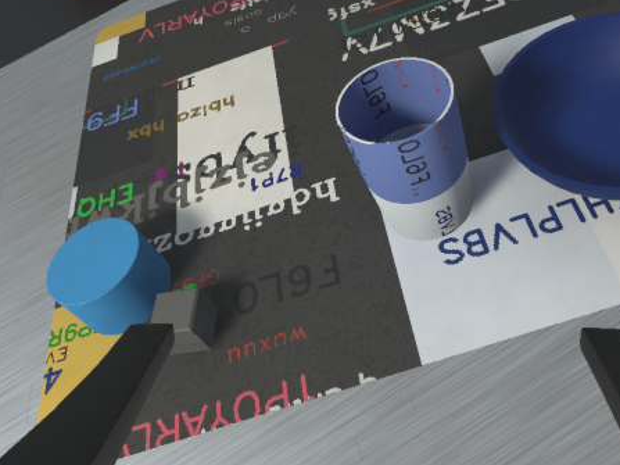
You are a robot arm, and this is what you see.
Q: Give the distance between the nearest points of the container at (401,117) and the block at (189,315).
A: approximately 3.5 in
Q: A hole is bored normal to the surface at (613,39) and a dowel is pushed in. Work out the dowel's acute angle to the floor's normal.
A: approximately 59 degrees
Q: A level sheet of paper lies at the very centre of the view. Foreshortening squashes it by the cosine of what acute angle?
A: approximately 40 degrees
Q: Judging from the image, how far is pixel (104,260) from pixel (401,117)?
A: approximately 6.2 in
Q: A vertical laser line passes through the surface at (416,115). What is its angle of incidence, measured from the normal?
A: approximately 88 degrees
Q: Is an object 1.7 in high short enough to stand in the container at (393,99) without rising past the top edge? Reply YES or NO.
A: YES
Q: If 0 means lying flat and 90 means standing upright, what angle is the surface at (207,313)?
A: approximately 90 degrees
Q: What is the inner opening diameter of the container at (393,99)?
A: approximately 1.9 in
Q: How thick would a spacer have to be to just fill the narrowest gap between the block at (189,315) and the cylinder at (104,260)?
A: approximately 0.5 in
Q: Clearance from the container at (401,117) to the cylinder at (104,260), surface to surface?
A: approximately 4.5 in
